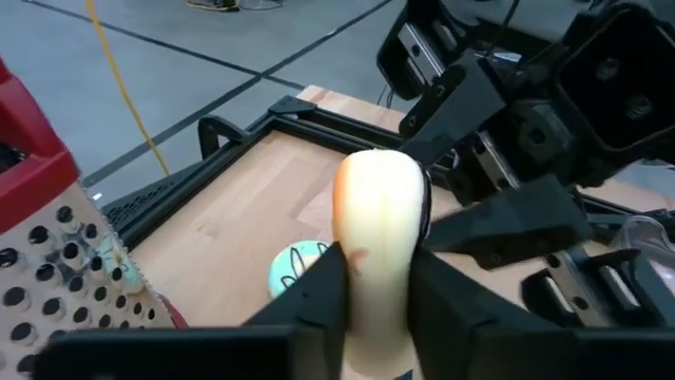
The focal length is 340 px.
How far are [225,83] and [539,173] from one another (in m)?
2.57

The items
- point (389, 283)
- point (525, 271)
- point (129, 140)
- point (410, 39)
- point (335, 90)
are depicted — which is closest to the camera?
point (389, 283)

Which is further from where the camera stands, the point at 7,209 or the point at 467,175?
the point at 467,175

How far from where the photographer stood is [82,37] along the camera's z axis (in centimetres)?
270.5

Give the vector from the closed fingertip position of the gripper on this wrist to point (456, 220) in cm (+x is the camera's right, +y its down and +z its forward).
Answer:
(3.5, -0.9, 2.5)

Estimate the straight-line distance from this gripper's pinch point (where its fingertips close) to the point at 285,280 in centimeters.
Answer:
22.1

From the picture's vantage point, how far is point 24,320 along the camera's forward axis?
0.14 meters

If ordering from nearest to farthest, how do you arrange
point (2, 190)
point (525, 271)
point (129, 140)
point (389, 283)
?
point (389, 283)
point (2, 190)
point (525, 271)
point (129, 140)

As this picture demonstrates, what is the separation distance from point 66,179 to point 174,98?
2.35m

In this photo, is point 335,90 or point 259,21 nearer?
point 335,90

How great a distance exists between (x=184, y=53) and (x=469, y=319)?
318.3cm

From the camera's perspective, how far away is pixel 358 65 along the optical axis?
9.701 ft

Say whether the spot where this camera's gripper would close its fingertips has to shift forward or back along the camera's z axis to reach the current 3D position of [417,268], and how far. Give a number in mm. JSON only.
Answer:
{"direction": "back", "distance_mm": 24}

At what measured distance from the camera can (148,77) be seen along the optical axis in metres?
2.37

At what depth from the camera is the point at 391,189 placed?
0.305 feet

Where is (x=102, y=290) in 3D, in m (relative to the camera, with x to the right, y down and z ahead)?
(-0.124, 0.051, 0.177)

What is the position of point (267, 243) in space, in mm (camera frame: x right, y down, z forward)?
(-80, 54, 374)

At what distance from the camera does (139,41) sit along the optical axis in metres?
2.80

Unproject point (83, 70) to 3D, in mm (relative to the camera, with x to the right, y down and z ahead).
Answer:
(-1766, -850, 2325)

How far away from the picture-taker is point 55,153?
13.9cm

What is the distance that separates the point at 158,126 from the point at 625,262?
2200 mm

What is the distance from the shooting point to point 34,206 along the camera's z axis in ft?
0.43

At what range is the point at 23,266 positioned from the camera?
136mm

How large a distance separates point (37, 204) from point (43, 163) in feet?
0.05

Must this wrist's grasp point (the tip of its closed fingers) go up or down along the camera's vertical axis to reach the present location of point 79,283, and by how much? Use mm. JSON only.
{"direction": "down", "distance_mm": 24}

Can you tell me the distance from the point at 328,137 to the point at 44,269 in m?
0.41

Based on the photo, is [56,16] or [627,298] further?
[56,16]
